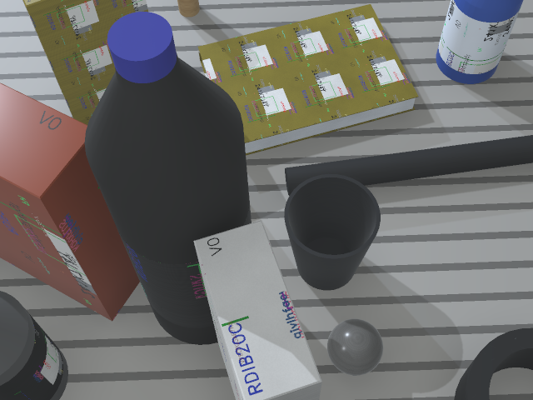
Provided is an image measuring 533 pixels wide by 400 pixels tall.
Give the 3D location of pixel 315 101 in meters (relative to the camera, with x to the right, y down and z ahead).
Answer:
(0.045, -0.092, 0.675)

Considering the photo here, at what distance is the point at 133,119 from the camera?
357 millimetres

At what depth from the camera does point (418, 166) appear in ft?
2.083

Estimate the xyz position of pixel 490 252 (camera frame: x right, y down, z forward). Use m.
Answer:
(0.191, 0.044, 0.618)

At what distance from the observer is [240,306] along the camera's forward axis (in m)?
0.397

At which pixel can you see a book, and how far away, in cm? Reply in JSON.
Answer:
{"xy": [310, 77], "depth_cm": 68.8}

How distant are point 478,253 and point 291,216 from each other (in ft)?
0.576

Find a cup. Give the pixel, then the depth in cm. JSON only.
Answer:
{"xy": [331, 228], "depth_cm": 61.3}

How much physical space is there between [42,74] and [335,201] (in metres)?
0.337

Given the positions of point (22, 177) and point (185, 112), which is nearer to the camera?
point (185, 112)

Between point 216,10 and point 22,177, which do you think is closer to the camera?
point 22,177

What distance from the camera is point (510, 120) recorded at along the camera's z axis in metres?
0.685

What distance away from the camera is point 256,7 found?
2.501ft

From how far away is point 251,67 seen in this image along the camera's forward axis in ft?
2.282

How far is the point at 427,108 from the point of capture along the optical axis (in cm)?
69.4

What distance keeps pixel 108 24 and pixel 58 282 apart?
214 millimetres

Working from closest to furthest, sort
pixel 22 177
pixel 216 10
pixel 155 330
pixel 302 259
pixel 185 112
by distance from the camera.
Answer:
pixel 185 112 < pixel 22 177 < pixel 302 259 < pixel 155 330 < pixel 216 10

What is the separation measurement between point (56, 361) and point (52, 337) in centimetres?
5.0

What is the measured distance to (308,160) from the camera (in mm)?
668
